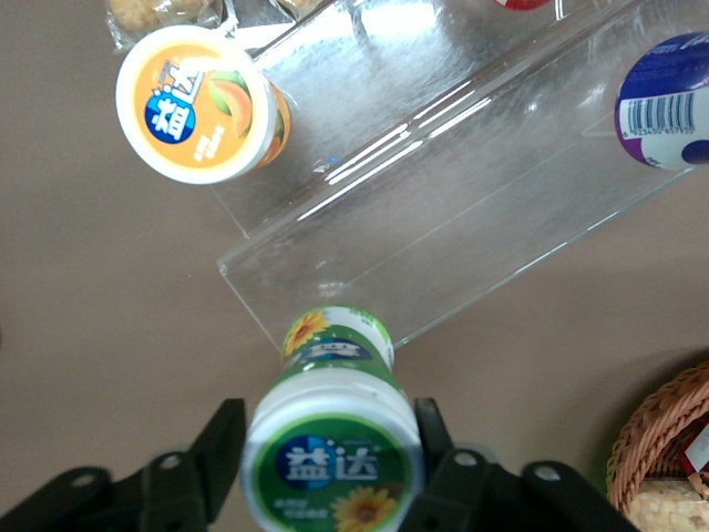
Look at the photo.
From this vantage point, how far off is pixel <44, 466>?
about 39 centimetres
Where in the image can you see the green gum?
<332, 443>
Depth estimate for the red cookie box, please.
not found
